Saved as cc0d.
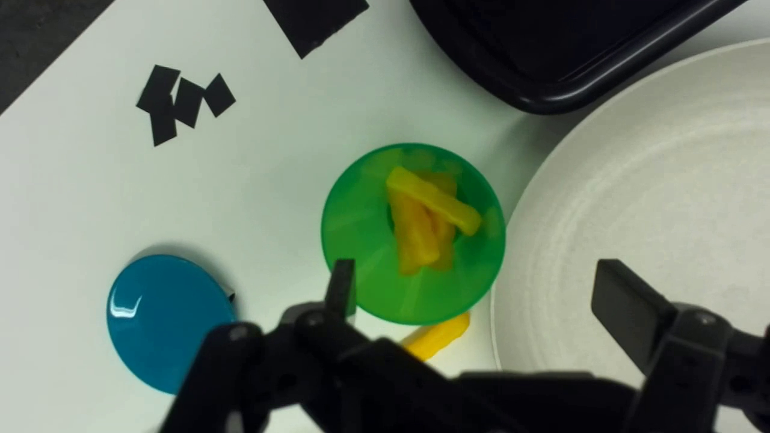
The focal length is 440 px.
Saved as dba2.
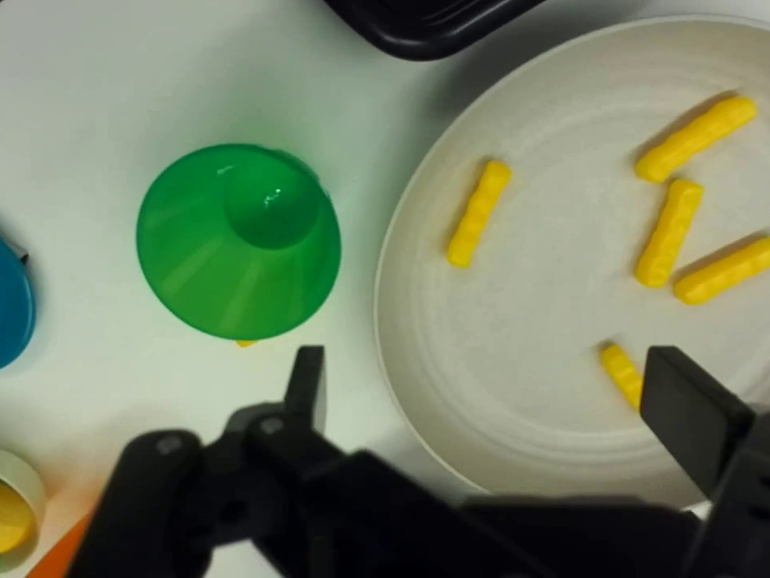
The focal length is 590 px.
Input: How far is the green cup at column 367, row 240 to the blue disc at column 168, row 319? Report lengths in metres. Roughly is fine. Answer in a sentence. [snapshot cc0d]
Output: The direct distance between the green cup at column 367, row 240 and the blue disc at column 168, row 319 works out to 0.16 m.
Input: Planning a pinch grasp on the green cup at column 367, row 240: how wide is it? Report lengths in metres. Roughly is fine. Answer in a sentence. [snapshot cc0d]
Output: In reality, the green cup at column 367, row 240 is 0.09 m wide.
